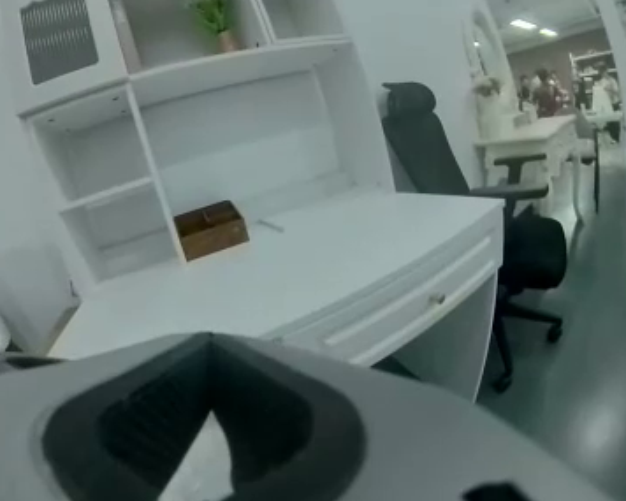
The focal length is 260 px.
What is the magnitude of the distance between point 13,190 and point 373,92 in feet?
4.736

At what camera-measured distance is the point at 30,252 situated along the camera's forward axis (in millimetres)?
542

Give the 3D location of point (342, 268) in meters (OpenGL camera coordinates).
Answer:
(0.051, -0.031, -0.488)

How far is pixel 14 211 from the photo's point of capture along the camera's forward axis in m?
0.485

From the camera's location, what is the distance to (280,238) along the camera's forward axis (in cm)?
69.7

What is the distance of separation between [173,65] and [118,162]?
361 millimetres

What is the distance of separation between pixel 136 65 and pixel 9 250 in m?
0.743

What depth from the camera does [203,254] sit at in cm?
67.7

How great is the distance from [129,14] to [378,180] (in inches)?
39.01

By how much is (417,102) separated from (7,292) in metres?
1.793

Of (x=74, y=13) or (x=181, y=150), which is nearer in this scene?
(x=74, y=13)

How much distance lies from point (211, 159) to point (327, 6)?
64.9 cm

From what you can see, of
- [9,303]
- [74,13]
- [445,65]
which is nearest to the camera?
[74,13]

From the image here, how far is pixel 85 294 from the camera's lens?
498mm

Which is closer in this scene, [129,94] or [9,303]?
[129,94]

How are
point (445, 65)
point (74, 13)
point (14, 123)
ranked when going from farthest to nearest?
1. point (445, 65)
2. point (14, 123)
3. point (74, 13)

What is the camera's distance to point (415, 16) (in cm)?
114.3

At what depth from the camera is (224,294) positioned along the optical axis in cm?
46.7

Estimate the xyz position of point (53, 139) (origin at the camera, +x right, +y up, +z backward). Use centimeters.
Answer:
(-67.0, 28.3, -43.7)

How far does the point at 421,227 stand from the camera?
0.584m

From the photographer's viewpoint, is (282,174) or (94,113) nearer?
(94,113)

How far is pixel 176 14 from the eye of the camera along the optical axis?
57.8 centimetres

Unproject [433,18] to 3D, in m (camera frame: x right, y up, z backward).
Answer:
(0.800, 1.255, -1.221)
